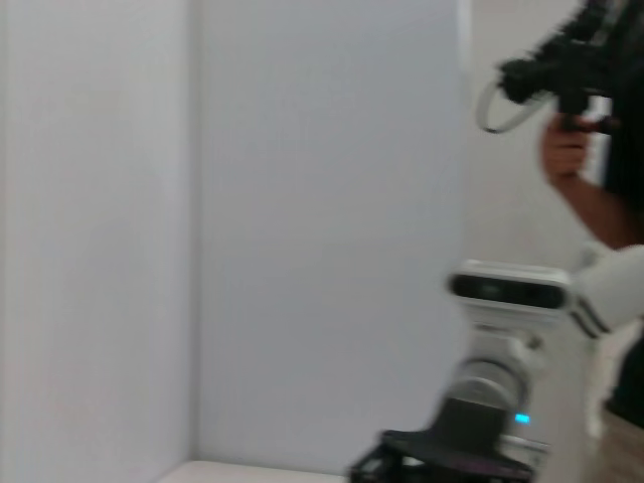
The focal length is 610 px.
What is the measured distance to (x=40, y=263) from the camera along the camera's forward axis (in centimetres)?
57.1

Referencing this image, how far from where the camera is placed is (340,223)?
0.835m

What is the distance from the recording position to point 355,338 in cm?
83.0

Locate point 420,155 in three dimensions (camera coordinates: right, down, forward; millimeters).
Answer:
(137, -116, 802)

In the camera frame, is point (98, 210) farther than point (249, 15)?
No

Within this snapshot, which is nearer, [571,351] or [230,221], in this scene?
[230,221]

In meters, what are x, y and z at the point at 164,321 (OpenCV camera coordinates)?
(-0.194, 0.100, 0.792)

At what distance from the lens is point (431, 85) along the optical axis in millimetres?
797

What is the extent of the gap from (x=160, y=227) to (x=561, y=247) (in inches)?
38.97

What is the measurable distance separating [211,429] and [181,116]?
44.4cm

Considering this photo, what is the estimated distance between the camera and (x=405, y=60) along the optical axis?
2.648 feet

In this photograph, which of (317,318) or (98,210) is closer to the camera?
(98,210)

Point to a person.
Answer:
(594,192)

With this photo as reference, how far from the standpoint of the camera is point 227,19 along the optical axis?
0.881 meters

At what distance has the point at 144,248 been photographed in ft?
2.446

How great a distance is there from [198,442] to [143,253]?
313 millimetres

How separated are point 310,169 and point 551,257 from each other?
2.631ft

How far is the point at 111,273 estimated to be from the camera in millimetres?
679
